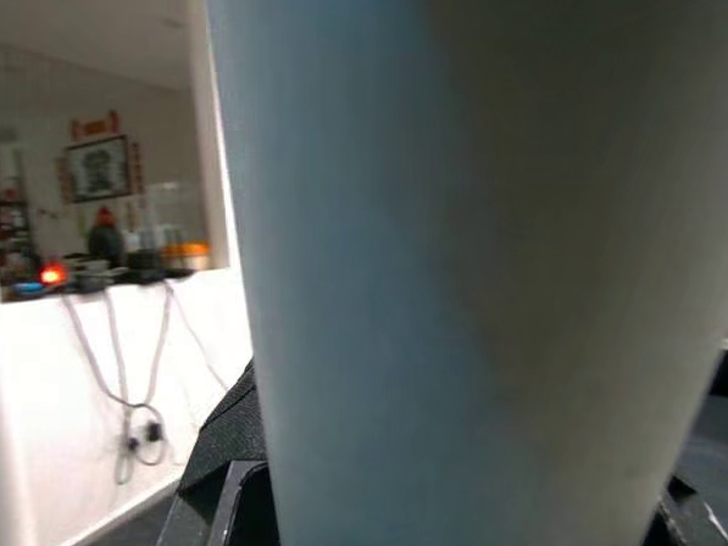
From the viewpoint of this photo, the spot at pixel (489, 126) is four centimetres away.
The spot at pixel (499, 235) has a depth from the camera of four centimetres.
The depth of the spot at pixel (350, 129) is four centimetres.
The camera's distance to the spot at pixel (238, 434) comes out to seven centimetres.
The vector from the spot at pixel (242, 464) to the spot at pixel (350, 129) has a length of five centimetres.
